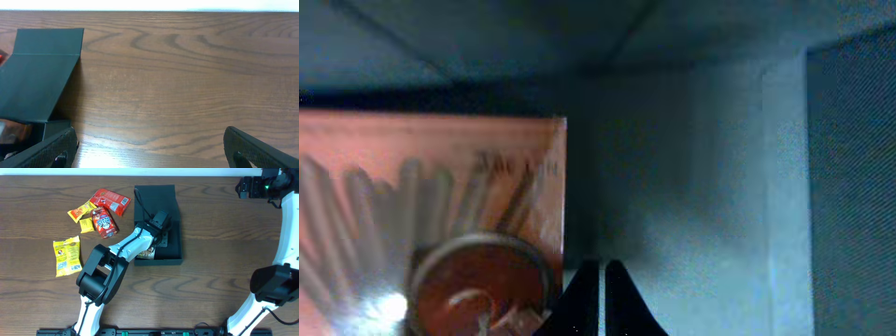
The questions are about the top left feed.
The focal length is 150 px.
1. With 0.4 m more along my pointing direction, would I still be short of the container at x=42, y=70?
nope
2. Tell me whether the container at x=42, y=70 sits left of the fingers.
yep
